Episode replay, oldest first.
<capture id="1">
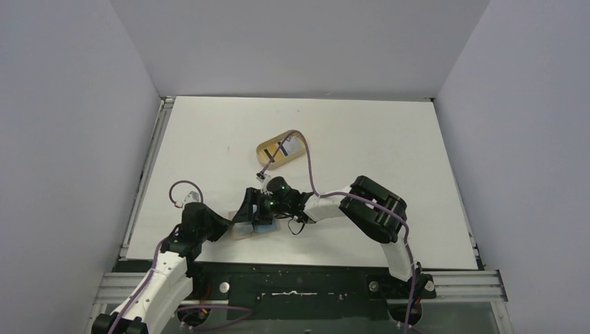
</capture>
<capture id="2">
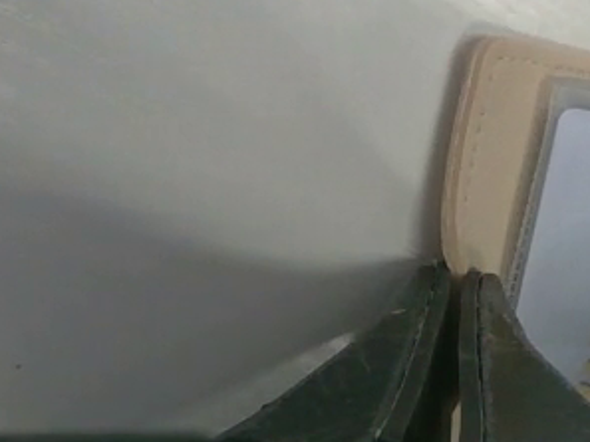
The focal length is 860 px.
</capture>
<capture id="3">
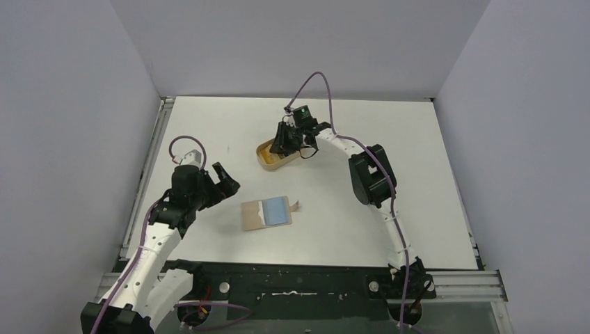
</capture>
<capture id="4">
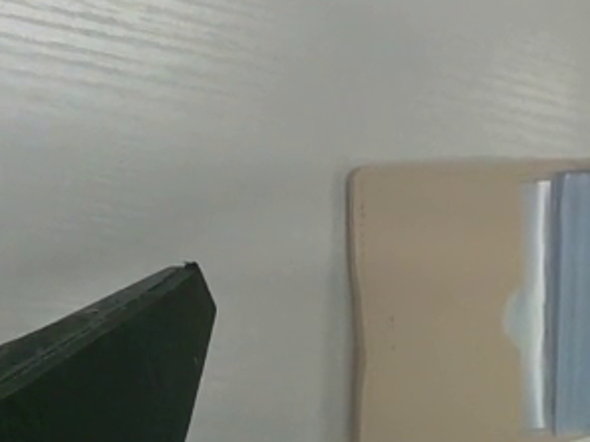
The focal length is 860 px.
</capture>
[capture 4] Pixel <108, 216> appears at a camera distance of 253 millimeters.
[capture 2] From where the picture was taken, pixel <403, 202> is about 145 millimeters away.
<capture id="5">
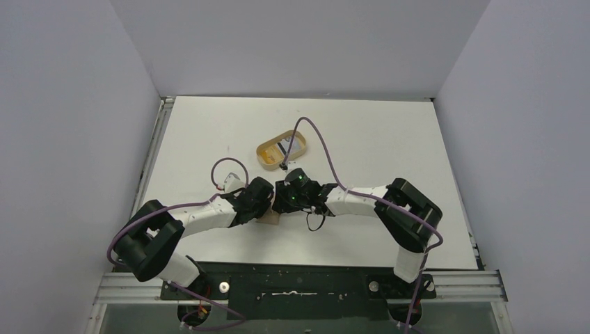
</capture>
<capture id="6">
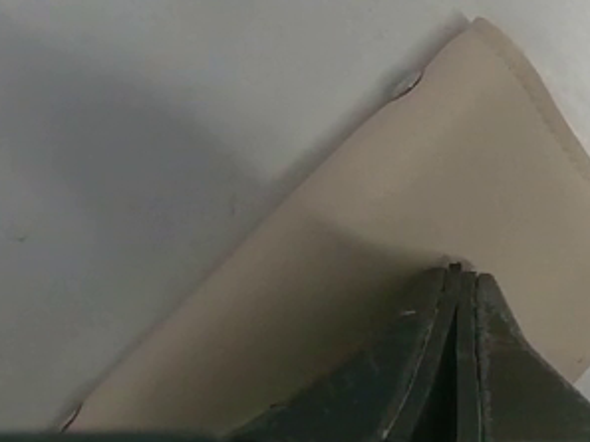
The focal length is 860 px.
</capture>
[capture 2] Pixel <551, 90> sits 143 millimeters from the camera.
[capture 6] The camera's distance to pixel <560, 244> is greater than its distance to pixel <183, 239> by 26 millimeters.
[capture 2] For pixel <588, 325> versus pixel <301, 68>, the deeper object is pixel <588, 325>.
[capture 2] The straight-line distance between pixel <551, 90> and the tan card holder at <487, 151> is 16 millimeters.
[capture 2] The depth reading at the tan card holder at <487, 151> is 144 millimeters.
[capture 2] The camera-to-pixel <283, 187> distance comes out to 134 millimeters.
